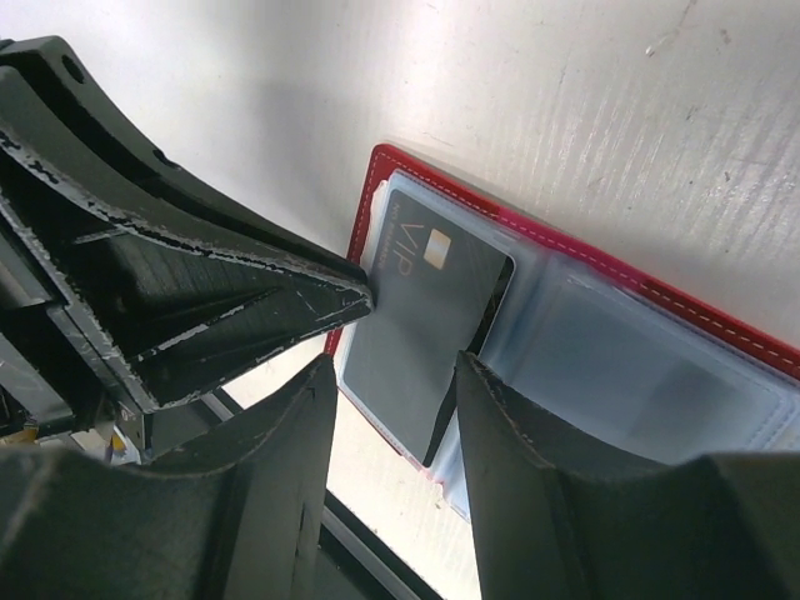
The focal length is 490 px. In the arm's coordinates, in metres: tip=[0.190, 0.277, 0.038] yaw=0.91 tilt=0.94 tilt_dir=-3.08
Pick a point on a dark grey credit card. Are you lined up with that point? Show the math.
Dark grey credit card: pixel (440, 280)
Going straight down, the gripper lands at: (444, 346)
Error right in the image ≈ -0.001 m
Error up in the image ≈ 0.022 m
Image right, in the arm's axes = (cos(yaw), sin(yaw)) = (cos(0.91), sin(0.91)) = (0.614, 0.790)
Image up, in the arm's axes = (-sin(yaw), cos(yaw)) = (-0.790, 0.614)
Move = error right × image right + error up × image up = -0.001 × (0.614, 0.790) + 0.022 × (-0.790, 0.614) = (-0.018, 0.013) m
Target = tip + move = (0.190, 0.277) + (-0.018, 0.013) = (0.172, 0.290) m
Distance to move = √((-0.018)² + 0.013²) = 0.022 m
Lined up (within 0.02 m)? 0.022 ≥ 0.02, so no
